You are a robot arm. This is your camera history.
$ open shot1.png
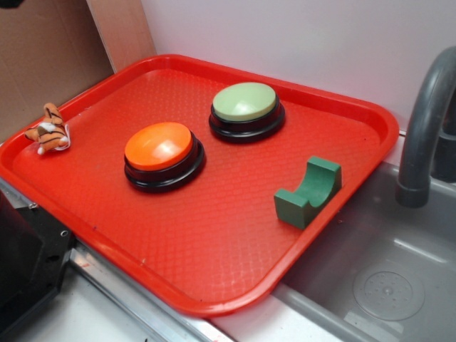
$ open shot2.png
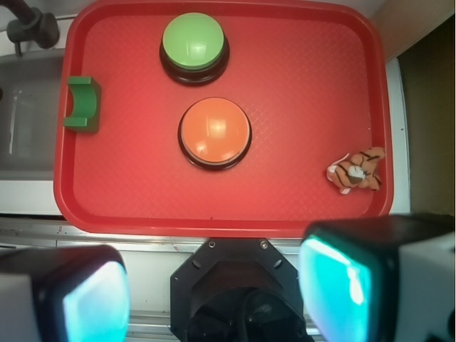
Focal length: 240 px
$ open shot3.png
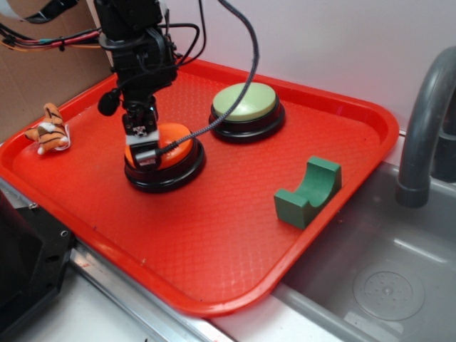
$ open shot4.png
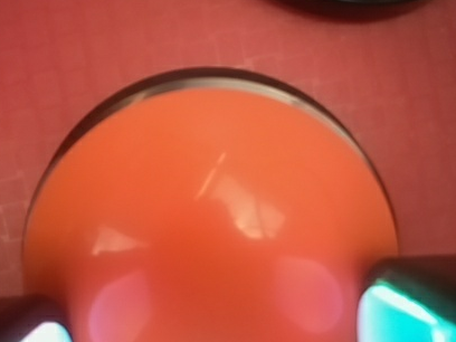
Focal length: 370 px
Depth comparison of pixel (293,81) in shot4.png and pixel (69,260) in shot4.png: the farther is pixel (293,81) in shot4.png.
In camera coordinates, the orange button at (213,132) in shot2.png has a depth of 25.4 cm.
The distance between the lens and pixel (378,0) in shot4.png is 8.8 cm.
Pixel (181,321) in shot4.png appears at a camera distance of 6.8 cm.
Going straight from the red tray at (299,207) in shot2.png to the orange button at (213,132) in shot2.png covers 13.9 cm.
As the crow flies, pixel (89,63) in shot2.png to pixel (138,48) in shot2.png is 6.5 cm.
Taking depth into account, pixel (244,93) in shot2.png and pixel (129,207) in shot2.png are 19.7 cm apart.
